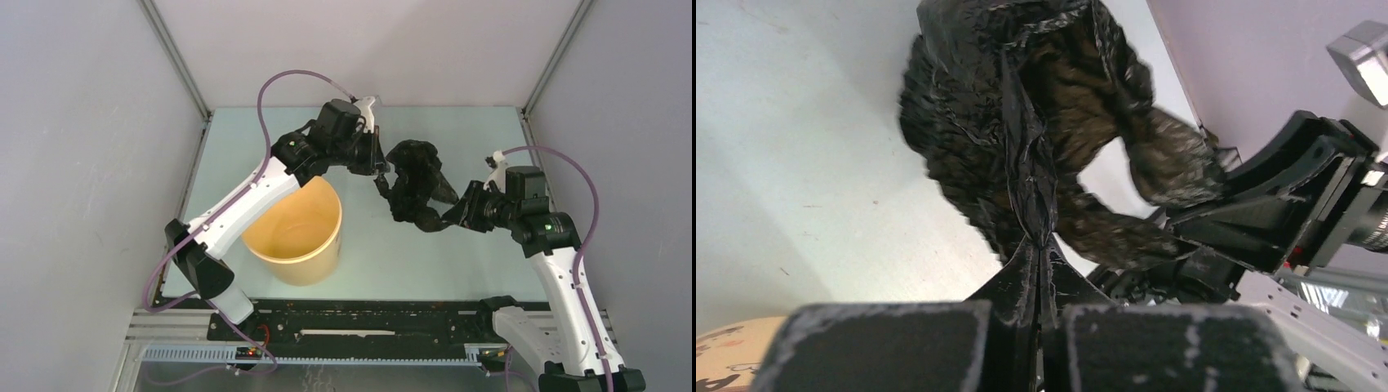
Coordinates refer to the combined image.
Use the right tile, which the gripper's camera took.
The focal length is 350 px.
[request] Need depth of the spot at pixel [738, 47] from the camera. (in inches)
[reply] 12.6 inches
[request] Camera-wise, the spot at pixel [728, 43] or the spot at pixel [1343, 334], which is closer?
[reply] the spot at pixel [728, 43]
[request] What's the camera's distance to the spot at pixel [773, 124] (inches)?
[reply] 13.1 inches
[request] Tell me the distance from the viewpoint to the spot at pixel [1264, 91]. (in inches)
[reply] 23.4 inches
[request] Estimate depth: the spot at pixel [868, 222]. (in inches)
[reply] 14.7 inches
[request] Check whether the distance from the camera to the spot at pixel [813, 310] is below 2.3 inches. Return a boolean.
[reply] true
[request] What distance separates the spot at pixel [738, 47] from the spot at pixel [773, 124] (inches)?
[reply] 2.8 inches
